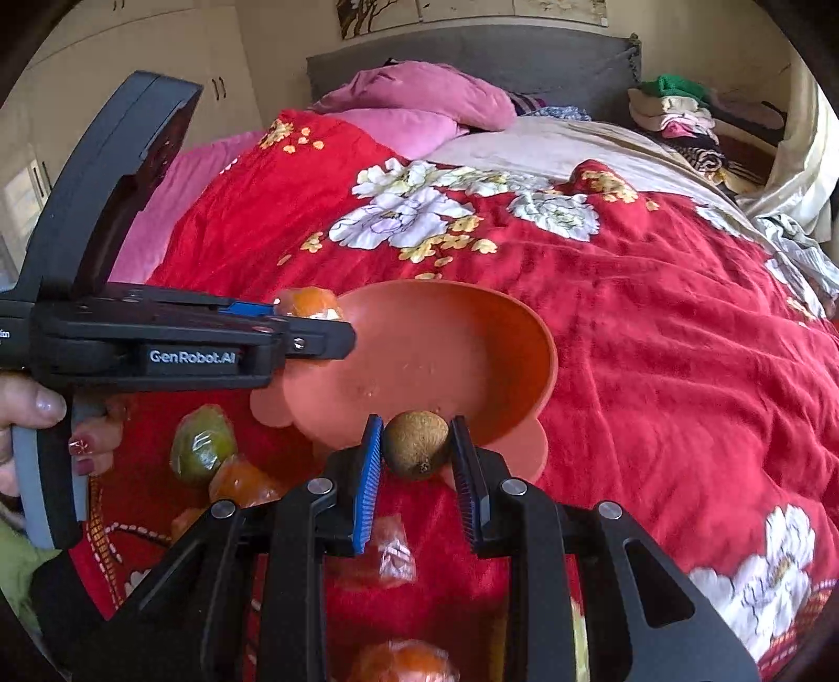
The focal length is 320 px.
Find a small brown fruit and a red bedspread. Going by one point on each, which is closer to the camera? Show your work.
Small brown fruit: pixel (415, 444), depth ≈ 10.4 cm
Red bedspread: pixel (671, 415), depth ≈ 13.3 cm
Comparison: 10.4 < 13.3
Closer: small brown fruit
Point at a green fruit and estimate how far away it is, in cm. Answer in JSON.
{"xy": [205, 441], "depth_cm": 14.8}
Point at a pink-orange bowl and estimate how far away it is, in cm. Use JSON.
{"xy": [450, 349], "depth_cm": 19.8}
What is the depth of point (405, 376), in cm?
19.1
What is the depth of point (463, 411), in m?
0.168
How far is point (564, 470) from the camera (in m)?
0.129
